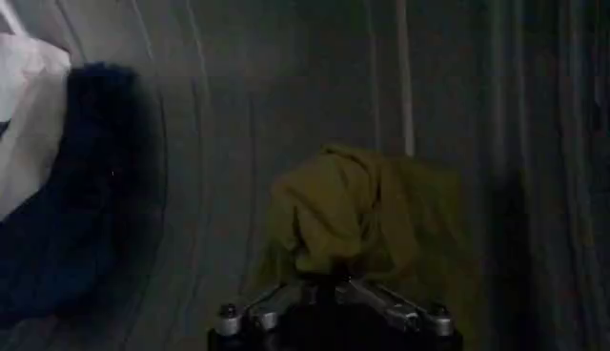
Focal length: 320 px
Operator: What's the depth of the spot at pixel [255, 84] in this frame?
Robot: 22.0 cm.
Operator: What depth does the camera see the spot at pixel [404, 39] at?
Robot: 18.7 cm.
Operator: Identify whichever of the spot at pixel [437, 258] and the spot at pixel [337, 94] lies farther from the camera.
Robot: The spot at pixel [337, 94].
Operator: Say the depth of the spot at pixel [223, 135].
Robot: 23.2 cm.
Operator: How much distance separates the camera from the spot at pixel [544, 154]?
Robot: 16.6 cm.
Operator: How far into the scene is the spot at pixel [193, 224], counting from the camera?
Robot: 24.1 cm.
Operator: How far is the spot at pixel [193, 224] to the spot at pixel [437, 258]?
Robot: 17.3 cm.
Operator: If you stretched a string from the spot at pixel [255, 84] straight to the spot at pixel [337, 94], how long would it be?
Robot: 5.9 cm.
